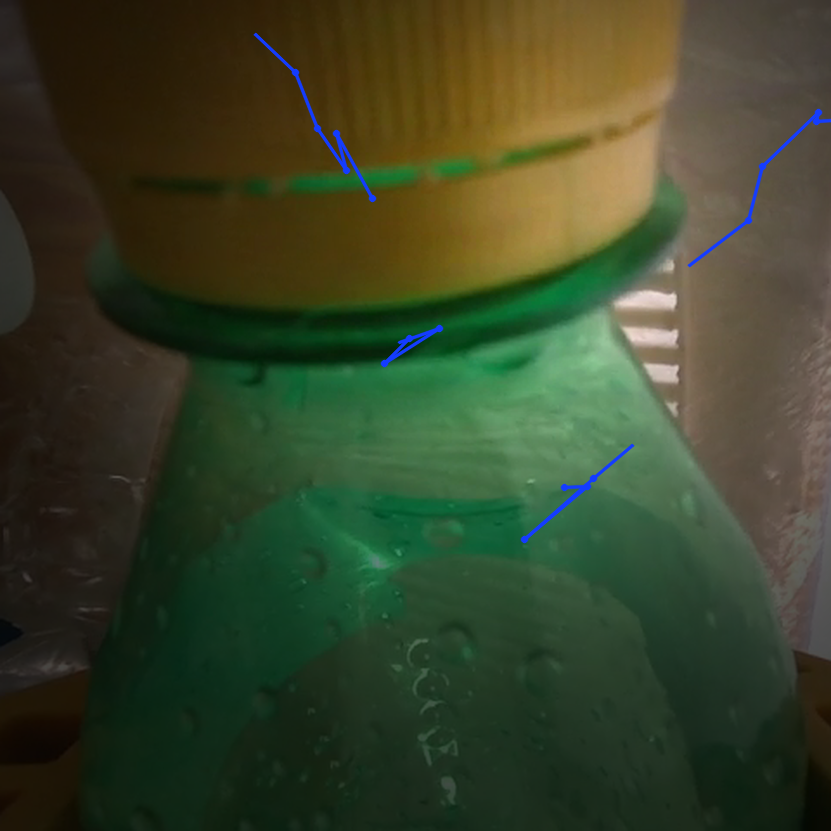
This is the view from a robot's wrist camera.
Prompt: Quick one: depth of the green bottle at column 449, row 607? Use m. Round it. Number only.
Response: 0.05

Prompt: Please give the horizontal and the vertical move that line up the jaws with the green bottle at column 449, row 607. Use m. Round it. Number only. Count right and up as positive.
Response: [+0.00, +0.03]

